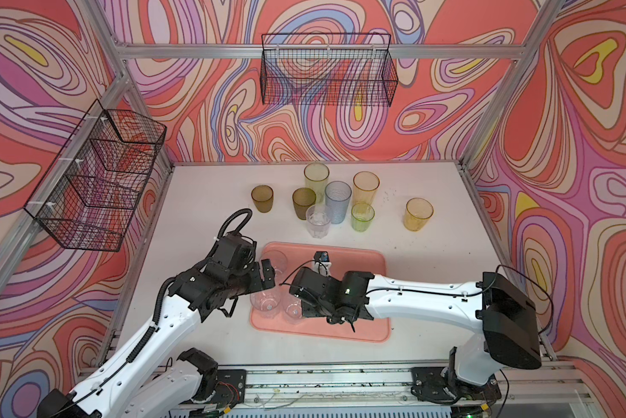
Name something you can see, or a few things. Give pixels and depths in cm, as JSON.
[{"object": "olive brown short cup", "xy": [304, 198], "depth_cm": 104.8}, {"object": "brown short cup", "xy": [262, 196], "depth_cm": 103.7}, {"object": "tall yellow-green cup", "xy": [316, 174], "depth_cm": 101.2}, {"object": "amber cup", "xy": [418, 211], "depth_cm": 99.3}, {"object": "tall orange cup", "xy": [365, 184], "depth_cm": 98.9}, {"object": "green short cup", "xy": [361, 216], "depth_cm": 106.3}]
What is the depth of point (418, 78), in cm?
101.3
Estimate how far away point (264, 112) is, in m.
1.10
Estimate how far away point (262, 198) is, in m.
1.02
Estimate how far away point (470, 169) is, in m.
1.26
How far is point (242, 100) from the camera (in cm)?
106.5
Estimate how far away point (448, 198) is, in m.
1.12
